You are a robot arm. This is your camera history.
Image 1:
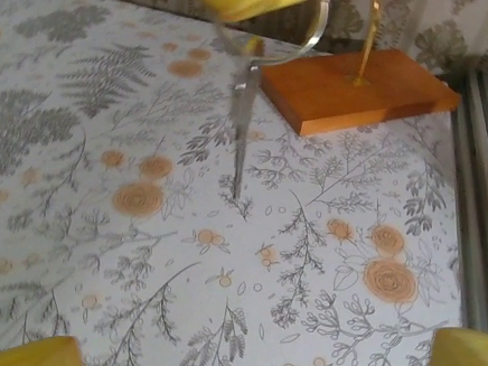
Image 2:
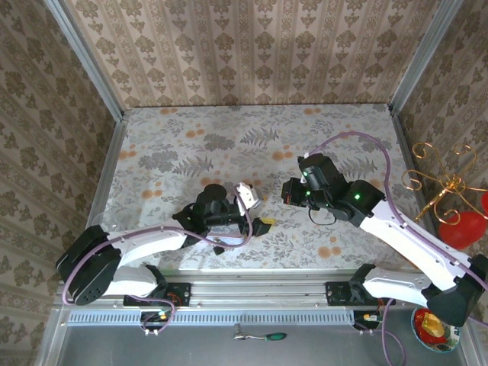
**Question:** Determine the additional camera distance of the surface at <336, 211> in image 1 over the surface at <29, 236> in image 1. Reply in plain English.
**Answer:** The depth offset of the surface at <336, 211> in image 1 relative to the surface at <29, 236> in image 1 is 2.1 inches.

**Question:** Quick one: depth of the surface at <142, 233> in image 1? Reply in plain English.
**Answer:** Relative to the camera, the surface at <142, 233> in image 1 sits at a depth of 12.8 inches.

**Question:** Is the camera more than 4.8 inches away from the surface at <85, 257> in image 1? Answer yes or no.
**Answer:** yes

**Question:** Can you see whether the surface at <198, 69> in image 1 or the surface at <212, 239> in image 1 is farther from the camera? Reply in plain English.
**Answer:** Between the surface at <198, 69> in image 1 and the surface at <212, 239> in image 1, the object deeper in the scene is the surface at <198, 69> in image 1.

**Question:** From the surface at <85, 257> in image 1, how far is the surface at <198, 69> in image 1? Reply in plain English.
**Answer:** distance from the surface at <85, 257> in image 1 to the surface at <198, 69> in image 1 is roughly 11.2 inches

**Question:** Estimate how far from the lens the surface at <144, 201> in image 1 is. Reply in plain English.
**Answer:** The surface at <144, 201> in image 1 is at a depth of 13.7 inches.

